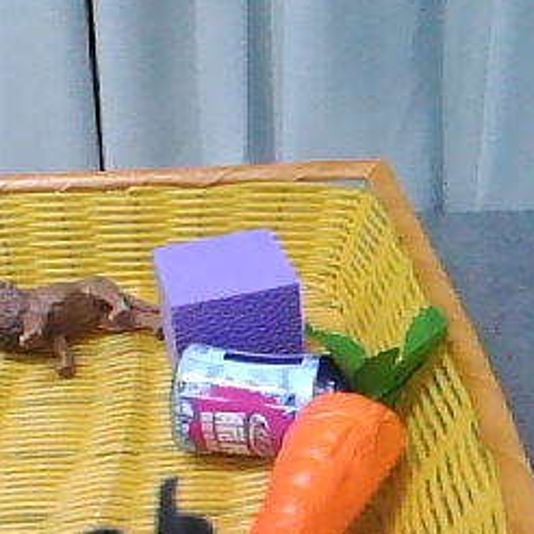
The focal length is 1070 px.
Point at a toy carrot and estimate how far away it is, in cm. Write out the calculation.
Position in the image: (346, 441)
Edges: (282, 444), (382, 480)
Span in pixels = √((382 - 282)² + (480 - 444)²) = 106 px
Real span ≈ 3.8 cm
Depth = focal length × real span / span in pixels = 1070 × 3.8 / 106 = 38.4 cm
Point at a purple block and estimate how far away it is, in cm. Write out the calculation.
Position in the image: (231, 289)
Edges: (162, 301), (300, 289)
Span in pixels = √((300 - 162)² + (301 - 289)²) = 139 px
Real span ≈ 6.2 cm
Depth = focal length × real span / span in pixels = 1070 × 6.2 / 139 = 47.7 cm
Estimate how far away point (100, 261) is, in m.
0.61
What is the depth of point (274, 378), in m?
0.44
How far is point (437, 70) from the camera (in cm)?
71.8
